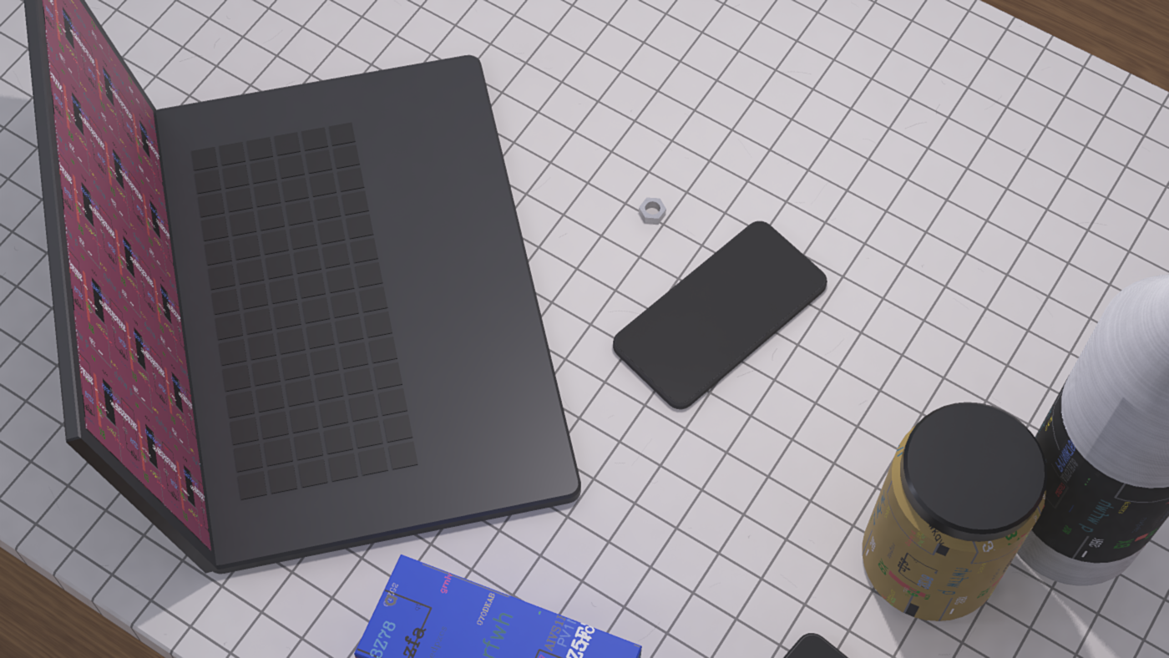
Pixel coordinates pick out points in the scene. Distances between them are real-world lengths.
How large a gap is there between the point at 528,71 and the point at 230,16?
0.727 ft

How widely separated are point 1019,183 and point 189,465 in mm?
589

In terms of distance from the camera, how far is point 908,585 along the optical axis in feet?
3.45

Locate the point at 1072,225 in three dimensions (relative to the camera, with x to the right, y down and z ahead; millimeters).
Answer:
(332, -71, 1223)

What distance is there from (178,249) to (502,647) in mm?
384

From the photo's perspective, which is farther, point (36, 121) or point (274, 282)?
point (274, 282)

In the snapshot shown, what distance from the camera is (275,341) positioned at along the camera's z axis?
1.17m

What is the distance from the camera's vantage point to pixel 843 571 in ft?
3.63

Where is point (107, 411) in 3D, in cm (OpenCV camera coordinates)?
(-25.4, 4.4, 95.8)

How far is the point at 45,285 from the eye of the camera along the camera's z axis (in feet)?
3.93

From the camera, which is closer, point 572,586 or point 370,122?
point 572,586

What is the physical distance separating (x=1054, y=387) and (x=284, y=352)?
1.636 ft

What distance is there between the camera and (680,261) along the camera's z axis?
47.57 inches

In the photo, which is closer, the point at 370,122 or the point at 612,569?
the point at 612,569

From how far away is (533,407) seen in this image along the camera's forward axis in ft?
3.75

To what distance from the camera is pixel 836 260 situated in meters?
1.21

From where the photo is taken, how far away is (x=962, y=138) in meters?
1.26

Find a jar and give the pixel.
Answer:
(953, 510)

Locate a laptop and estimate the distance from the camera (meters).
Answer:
[292,303], 1.178 meters
